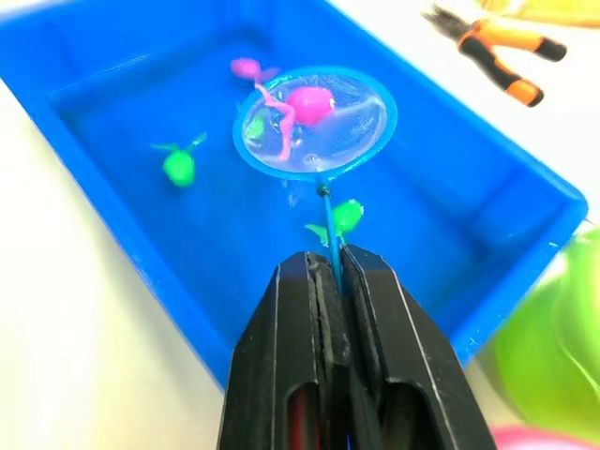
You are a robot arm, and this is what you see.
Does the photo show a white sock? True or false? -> false
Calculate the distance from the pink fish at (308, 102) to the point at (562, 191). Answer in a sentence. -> distance from the pink fish at (308, 102) to the point at (562, 191) is roughly 14.1 cm
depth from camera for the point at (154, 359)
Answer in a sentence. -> In this image, the depth of the point at (154, 359) is roughly 20.6 cm.
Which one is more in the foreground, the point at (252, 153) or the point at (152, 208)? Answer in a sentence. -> Looking at the point at (252, 153) and the point at (152, 208), what sits nearer the lens is the point at (252, 153).
